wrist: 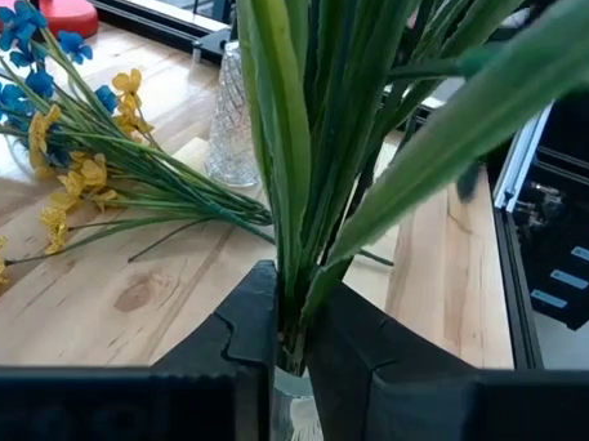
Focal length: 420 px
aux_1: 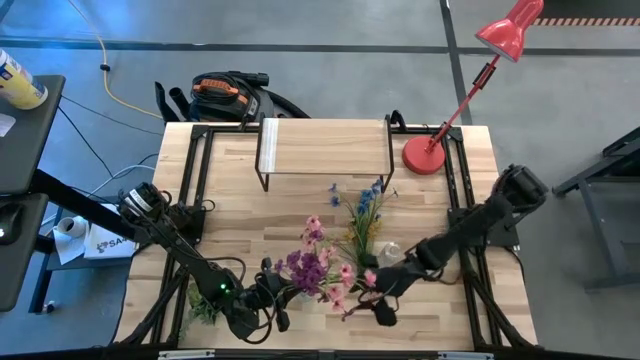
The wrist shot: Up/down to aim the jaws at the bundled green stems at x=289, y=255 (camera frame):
Up.
